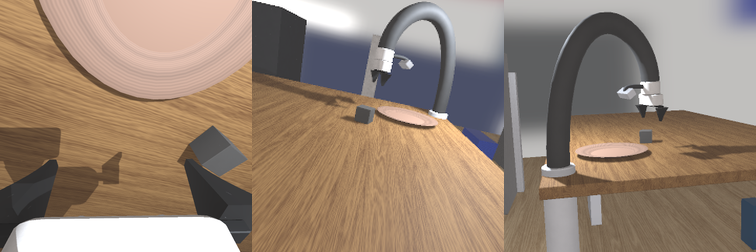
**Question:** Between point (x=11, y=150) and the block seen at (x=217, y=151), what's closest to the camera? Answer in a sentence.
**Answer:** The block seen at (x=217, y=151) is in front.

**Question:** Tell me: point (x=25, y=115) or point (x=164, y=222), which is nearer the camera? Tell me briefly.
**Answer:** Point (x=164, y=222), by the look of it.

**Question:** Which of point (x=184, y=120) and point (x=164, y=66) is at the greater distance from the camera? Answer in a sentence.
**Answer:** The farther one is point (x=184, y=120).

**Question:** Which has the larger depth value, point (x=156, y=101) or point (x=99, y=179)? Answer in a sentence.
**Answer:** My answer is point (x=99, y=179).

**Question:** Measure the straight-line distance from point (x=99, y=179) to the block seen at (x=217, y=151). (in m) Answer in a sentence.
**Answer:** They're about 0.210 m apart.

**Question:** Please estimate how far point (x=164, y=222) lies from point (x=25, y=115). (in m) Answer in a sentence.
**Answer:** I'd say 0.223 m.

